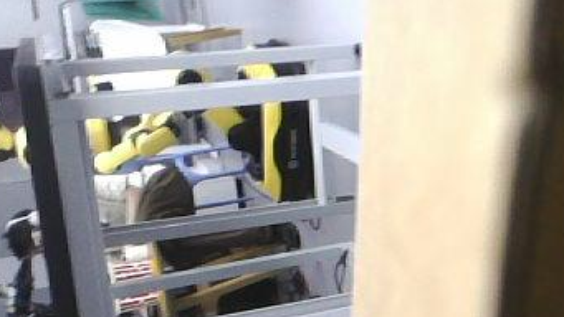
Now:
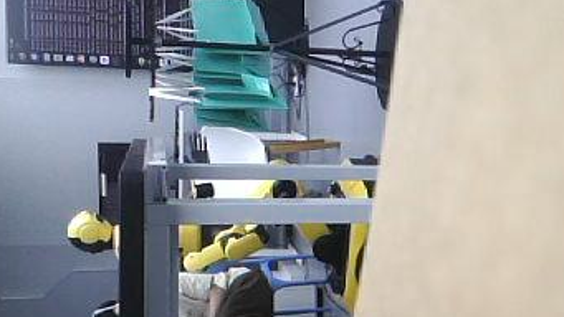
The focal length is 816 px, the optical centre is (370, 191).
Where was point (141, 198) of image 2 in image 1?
[41, 95]
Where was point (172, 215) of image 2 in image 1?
[77, 110]
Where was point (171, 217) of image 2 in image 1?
[76, 112]
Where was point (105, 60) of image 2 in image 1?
out of view
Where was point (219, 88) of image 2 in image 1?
out of view
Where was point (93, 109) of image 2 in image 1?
out of view
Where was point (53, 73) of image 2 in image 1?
out of view
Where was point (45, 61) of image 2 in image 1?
out of view
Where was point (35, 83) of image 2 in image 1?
out of view
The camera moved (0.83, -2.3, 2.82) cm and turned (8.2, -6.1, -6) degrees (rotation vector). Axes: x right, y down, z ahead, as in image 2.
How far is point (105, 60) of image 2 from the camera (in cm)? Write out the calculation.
In image 1: out of view, so can't triangulate
Depth by eye ≈ 563.7 cm
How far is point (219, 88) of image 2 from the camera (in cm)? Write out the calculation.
In image 1: out of view, so can't triangulate
Depth by eye ≈ 367.5 cm
